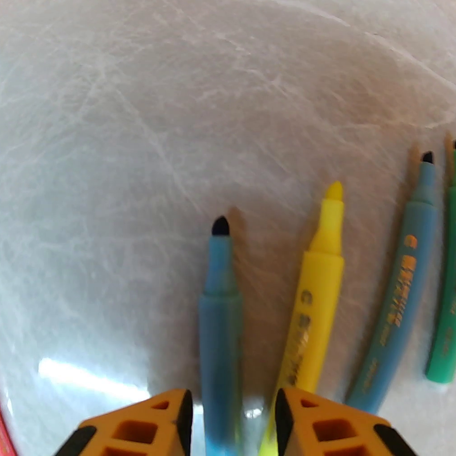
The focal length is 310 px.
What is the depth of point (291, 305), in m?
0.110
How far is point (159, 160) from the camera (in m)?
0.107
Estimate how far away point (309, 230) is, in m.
0.111
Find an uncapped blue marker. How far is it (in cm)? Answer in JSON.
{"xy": [219, 310], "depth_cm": 9.7}
